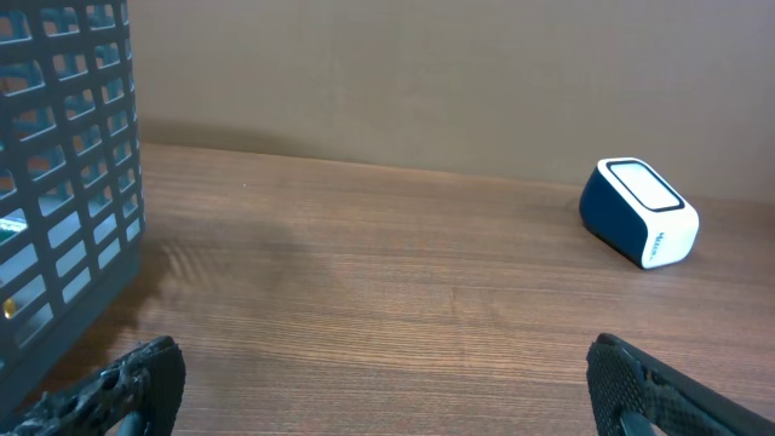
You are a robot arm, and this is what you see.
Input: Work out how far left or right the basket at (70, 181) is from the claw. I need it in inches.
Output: 7.6 in to the left
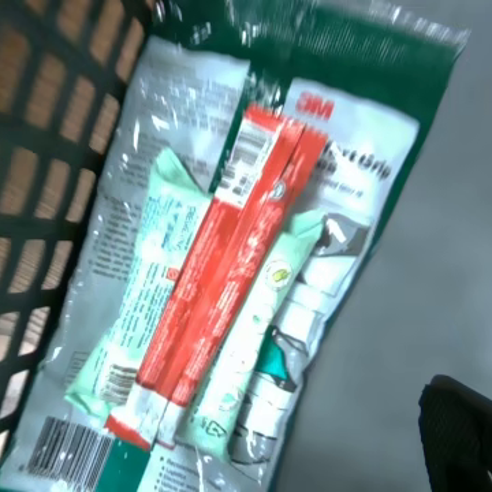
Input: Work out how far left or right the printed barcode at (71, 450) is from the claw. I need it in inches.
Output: 2.4 in to the left
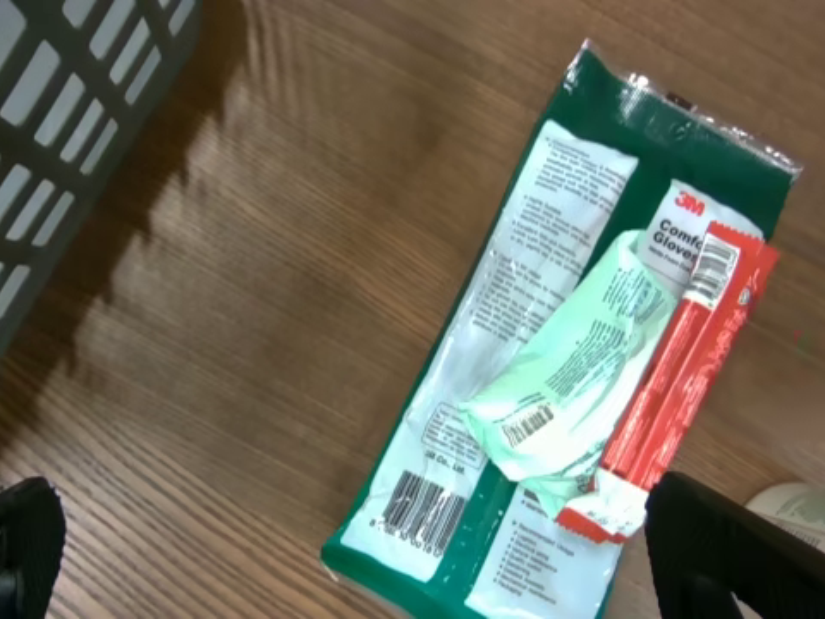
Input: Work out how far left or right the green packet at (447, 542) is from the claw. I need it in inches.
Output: 1.7 in to the right
